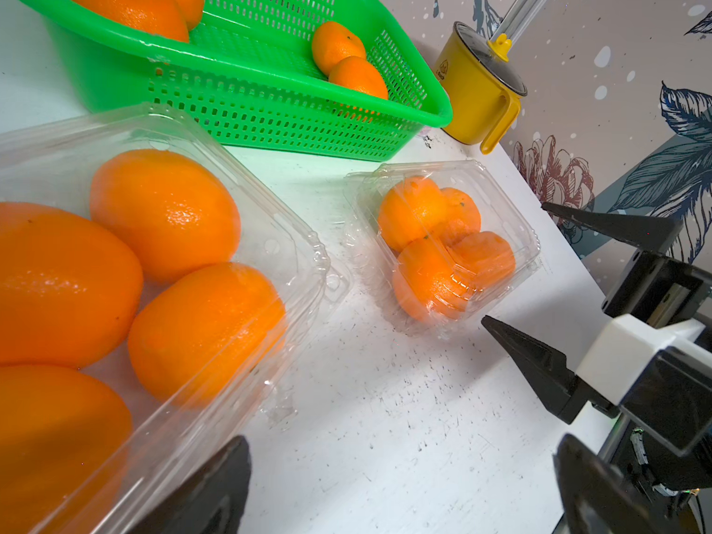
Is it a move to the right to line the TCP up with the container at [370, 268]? No.
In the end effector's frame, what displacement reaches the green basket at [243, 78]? Left 10.9 cm; up 10.2 cm; forward 18.8 cm.
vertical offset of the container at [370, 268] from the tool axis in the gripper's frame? Down 5.3 cm.
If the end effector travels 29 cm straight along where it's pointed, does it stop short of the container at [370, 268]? No.
